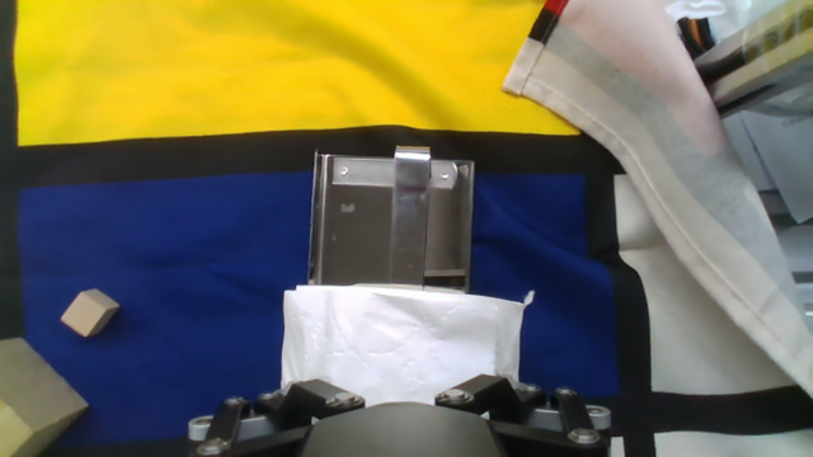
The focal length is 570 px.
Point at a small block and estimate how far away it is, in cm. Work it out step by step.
Location: (92, 310)
Edges: (74, 300), (105, 324)
Size in pixels = sqrt((105 - 74)^2 + (324 - 300)^2) = 39 px
Physical size: about 2.2 cm
Depth = focal length * physical size / size in pixels = 570 * 2.2 / 39 = 32.2 cm
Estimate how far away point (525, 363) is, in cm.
36.7
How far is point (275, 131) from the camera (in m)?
0.37
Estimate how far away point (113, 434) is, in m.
0.35
